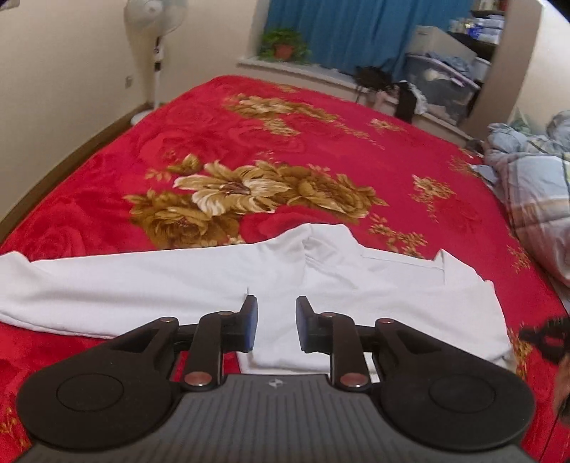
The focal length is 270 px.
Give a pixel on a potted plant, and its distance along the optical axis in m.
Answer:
(283, 45), 1.725 m

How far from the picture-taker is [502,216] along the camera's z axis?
79.0 centimetres

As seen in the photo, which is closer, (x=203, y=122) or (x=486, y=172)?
(x=203, y=122)

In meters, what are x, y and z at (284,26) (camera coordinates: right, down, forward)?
(0.053, -1.880, 1.814)

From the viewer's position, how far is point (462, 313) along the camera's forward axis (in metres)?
0.356

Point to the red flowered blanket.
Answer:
[271, 142]

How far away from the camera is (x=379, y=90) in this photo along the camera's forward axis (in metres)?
1.642

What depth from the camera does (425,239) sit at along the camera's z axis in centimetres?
51.3

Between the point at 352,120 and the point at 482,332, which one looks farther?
the point at 352,120

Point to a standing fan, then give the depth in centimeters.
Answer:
(157, 53), 134.7 centimeters

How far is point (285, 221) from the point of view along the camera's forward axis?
44.8 centimetres

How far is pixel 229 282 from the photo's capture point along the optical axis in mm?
323

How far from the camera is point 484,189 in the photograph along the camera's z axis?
3.125 ft

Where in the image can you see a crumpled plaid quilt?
[534,192]

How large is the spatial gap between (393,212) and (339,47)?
2.183 meters

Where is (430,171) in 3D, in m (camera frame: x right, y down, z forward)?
(0.565, -0.246, 0.851)

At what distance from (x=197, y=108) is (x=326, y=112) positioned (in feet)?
1.812

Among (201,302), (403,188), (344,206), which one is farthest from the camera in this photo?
(403,188)

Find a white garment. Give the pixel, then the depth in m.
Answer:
(178, 281), 0.307 m

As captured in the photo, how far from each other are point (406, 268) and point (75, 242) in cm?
53.6

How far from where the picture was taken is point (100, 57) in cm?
105.4

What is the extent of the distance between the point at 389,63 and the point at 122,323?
2.724 m
